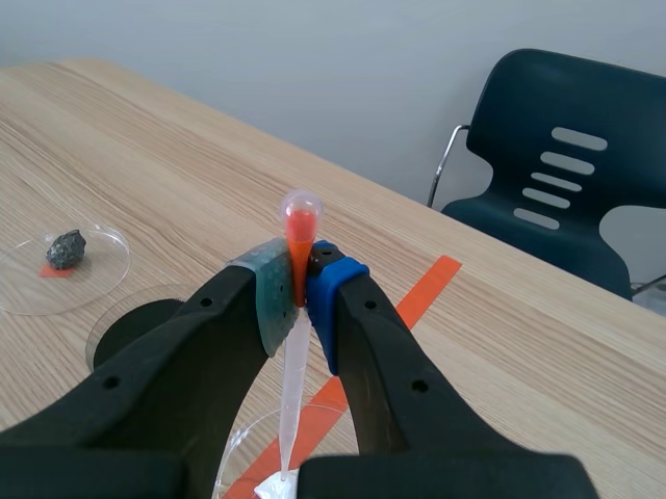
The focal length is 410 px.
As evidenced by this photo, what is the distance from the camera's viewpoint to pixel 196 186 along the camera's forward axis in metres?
0.409

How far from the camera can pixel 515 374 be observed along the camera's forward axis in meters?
0.274

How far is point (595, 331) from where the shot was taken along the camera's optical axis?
0.315 metres

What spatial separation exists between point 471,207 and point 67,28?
3.330 feet

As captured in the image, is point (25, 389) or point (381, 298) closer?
point (381, 298)

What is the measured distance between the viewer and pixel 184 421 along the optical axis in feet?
0.228

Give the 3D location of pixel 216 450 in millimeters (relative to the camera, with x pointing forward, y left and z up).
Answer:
(84, 26, -42)

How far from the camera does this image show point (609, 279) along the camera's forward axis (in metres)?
0.875

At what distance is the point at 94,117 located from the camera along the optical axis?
502 mm

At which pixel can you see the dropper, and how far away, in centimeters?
(300, 222), 9.4 centimeters

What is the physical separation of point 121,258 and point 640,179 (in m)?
0.942

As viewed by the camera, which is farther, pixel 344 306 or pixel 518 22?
pixel 518 22

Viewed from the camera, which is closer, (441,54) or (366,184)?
(366,184)

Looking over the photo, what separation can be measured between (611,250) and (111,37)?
124.0cm

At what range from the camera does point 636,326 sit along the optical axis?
324mm

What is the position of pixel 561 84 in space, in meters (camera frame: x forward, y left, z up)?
(0.809, -0.446, 0.329)

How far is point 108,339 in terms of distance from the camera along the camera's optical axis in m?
0.254

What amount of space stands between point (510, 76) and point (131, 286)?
82.5cm
